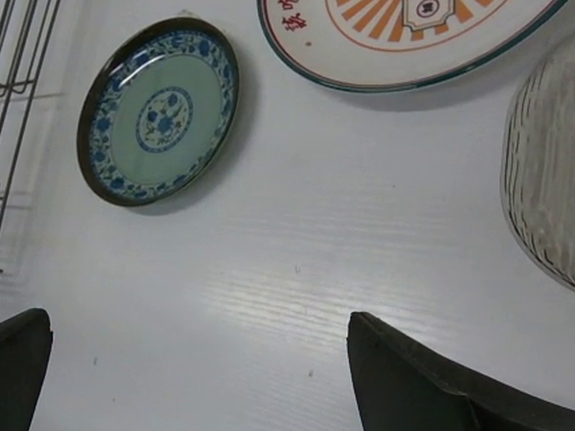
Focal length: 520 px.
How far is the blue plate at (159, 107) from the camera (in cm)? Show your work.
Physical size ~ 14.9 cm
Edges: (113, 202), (204, 21)
Size in the image = sqrt((204 - 113)**2 + (202 - 21)**2) = 203 px
Distance = focal length * physical size / size in the image = 520 * 14.9 / 203 = 38.2 cm
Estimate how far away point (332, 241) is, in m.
0.307
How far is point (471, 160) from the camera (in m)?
0.276
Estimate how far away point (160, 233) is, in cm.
37.7
